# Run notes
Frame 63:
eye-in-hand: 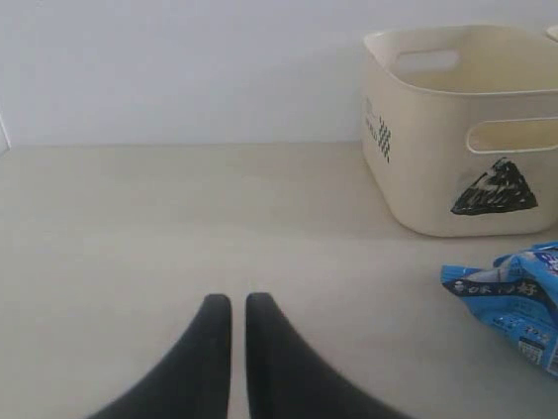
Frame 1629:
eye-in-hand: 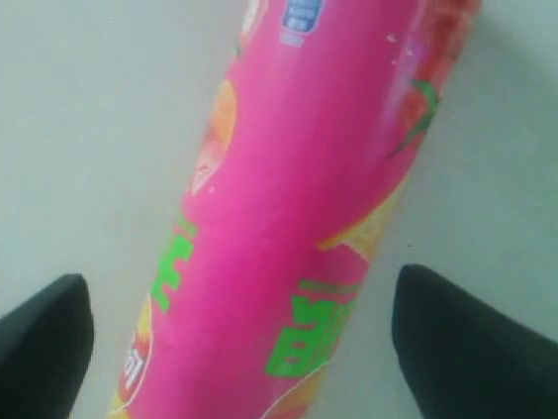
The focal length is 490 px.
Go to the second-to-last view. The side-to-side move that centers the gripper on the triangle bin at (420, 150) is 15.0cm right.
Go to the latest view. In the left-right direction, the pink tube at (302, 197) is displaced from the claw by 1.3cm right.
